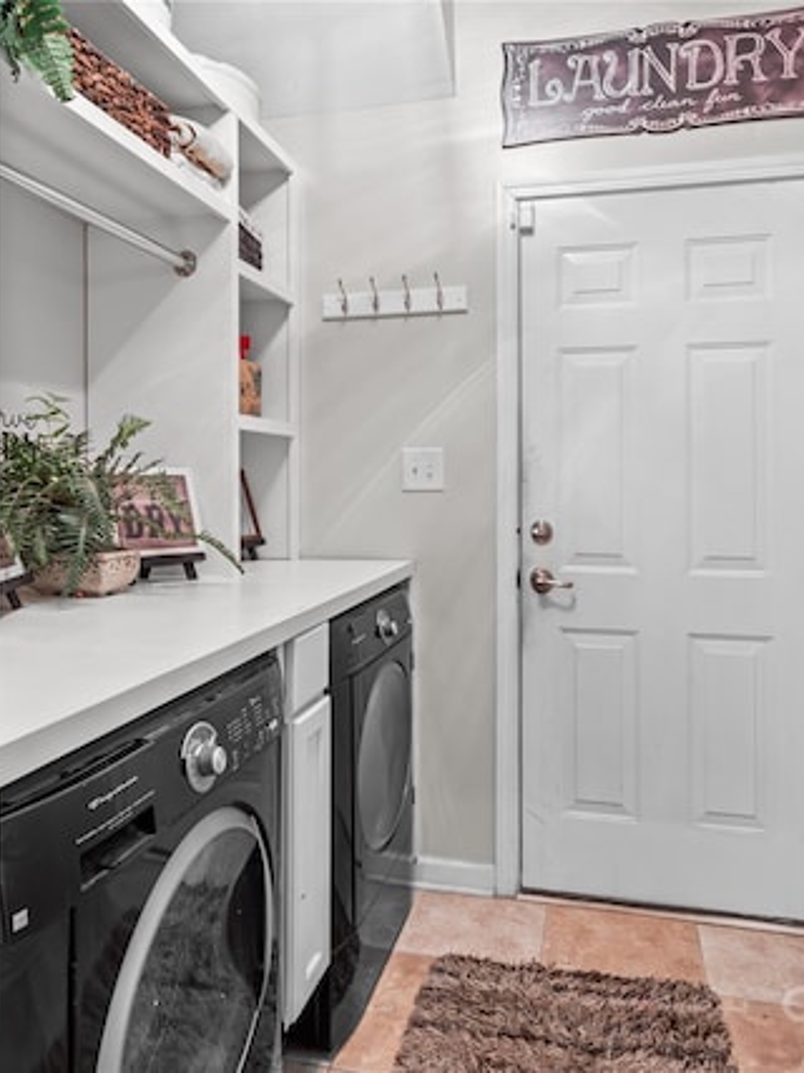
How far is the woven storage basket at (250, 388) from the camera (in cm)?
224.4
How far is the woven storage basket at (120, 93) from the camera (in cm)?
157.7
